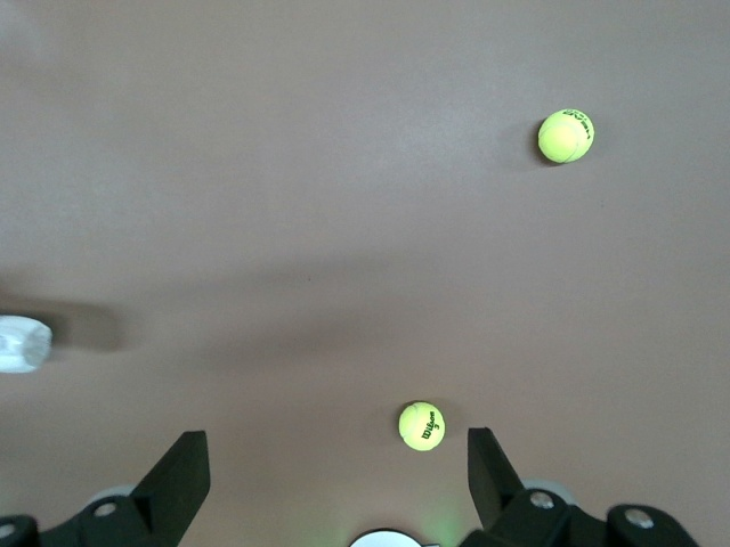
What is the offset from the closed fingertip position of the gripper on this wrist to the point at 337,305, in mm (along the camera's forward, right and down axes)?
(498, -35, -14)

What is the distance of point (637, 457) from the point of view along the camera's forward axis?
2.271 feet

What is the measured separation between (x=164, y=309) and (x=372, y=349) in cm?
32.3

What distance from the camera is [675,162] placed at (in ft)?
1.980

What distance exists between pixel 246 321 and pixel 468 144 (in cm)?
41.5

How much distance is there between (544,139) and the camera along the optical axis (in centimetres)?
57.3

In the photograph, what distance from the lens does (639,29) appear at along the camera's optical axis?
0.573 metres

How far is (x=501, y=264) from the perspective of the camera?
0.641 meters

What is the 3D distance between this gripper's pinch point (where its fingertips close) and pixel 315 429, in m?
0.574

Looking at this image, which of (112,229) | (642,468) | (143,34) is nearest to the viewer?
(143,34)

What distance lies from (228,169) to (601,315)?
1.916 ft

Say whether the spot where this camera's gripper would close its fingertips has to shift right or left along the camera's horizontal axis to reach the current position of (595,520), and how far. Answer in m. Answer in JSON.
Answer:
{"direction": "right", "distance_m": 0.065}

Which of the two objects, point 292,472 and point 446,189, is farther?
point 292,472

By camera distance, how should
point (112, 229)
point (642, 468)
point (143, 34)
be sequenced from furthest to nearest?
point (642, 468)
point (112, 229)
point (143, 34)

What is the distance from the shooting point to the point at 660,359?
65.9 cm

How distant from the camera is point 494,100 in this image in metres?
0.597

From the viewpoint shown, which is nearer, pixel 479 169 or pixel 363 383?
pixel 479 169

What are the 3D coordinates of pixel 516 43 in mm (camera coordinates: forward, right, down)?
(582, 197, -308)

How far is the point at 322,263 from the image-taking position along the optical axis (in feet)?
2.131

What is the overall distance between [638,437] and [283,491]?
1.885 ft

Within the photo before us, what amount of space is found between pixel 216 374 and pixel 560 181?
0.588m

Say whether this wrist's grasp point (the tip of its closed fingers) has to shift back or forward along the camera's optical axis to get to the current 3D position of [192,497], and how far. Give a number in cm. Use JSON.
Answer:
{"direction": "back", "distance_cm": 2.5}

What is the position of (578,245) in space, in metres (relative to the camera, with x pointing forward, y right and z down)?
(0.631, 0.303, -0.043)

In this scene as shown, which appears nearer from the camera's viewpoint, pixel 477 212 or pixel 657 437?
pixel 477 212

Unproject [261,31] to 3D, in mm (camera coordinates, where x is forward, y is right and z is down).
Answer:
(590, -143, -329)

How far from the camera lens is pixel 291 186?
0.629 metres

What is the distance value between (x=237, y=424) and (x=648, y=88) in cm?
77.3
